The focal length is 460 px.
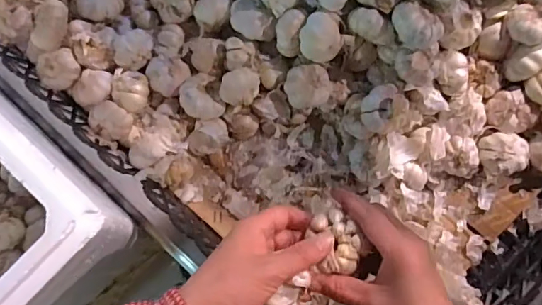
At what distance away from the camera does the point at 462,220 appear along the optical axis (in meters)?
0.568

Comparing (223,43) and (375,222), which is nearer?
(375,222)

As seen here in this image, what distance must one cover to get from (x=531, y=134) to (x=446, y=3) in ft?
0.649

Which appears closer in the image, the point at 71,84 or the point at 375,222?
the point at 375,222

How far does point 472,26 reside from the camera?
522 mm

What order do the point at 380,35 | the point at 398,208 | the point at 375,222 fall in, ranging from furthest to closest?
the point at 398,208
the point at 380,35
the point at 375,222

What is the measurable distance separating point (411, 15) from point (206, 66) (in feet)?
0.811

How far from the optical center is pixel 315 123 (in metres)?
0.591

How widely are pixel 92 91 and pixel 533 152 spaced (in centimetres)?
52.8

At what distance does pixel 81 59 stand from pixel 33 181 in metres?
0.193

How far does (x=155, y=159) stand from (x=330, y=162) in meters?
0.216

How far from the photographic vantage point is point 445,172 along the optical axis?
56.7 cm

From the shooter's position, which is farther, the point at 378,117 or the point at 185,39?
the point at 185,39

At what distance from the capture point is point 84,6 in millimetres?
565

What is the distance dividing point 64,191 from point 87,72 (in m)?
0.186

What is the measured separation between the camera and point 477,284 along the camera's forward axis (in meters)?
0.569

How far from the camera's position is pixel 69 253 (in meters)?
0.422

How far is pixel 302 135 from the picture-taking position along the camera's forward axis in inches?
23.43

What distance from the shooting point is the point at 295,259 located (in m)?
0.351

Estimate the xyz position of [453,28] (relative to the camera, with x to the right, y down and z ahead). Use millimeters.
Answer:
(206, -140, 513)

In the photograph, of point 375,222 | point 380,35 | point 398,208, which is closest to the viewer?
point 375,222

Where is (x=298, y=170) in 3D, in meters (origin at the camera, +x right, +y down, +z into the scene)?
(0.036, 0.023, 0.595)

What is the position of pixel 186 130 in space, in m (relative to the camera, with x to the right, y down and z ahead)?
(-0.102, -0.027, 0.566)
